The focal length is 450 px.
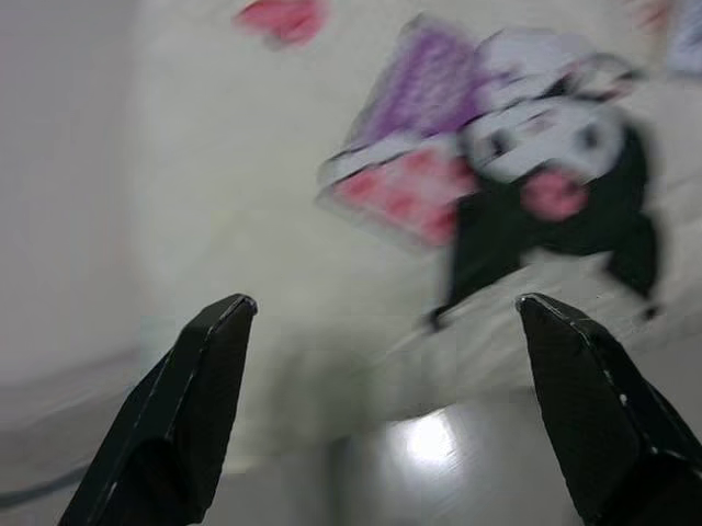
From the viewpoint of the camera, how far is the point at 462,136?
31.6 centimetres

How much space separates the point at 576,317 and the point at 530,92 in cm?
29.0

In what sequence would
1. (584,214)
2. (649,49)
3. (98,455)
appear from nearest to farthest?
(98,455)
(584,214)
(649,49)

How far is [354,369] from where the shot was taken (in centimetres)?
27.9

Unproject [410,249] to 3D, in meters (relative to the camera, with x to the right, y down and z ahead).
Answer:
(0.037, -0.008, 0.286)

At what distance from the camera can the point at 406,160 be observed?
1.006 feet

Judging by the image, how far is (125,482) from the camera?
0.203 ft

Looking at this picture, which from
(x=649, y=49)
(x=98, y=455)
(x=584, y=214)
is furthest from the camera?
(x=649, y=49)

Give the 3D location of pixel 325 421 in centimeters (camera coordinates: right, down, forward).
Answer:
(-1.7, 9.9, 27.6)

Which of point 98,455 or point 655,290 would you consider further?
point 655,290

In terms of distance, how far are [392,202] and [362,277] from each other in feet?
0.181

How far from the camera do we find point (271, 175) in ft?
0.988

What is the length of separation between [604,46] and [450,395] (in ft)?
0.978

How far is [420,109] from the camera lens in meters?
0.324

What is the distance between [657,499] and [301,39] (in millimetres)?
372

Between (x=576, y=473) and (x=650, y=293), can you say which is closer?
(x=576, y=473)

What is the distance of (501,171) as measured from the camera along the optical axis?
1.011 feet

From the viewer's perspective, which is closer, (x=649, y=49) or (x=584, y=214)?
(x=584, y=214)

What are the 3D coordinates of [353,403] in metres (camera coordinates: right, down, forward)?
(0.001, 0.090, 0.281)

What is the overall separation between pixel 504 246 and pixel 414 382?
10.9cm

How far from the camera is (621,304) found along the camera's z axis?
322mm

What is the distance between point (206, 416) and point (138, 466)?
0.60 inches

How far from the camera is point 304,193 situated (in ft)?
0.972
